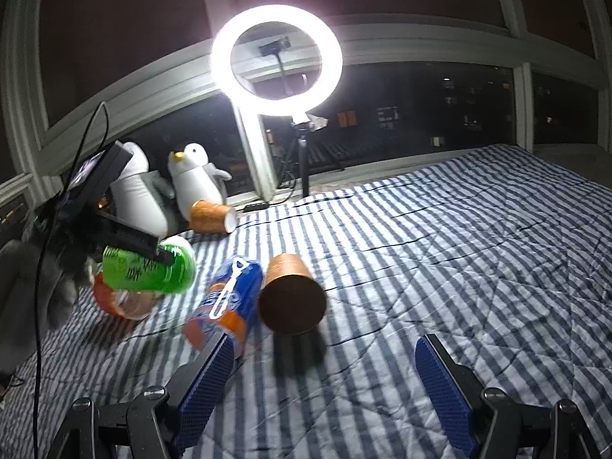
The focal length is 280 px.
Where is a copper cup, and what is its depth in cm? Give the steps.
Position in the image: (293, 302)
Opposite edges: (262, 287), (326, 304)
Span in pixels = √((326 - 262)² + (304 - 287)²) = 66 px
True span ≈ 6.8 cm
Depth = focal length · true span / span in pixels = 280 · 6.8 / 66 = 28.8 cm
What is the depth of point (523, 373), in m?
0.191
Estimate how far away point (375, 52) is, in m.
0.549
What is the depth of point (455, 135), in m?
0.743
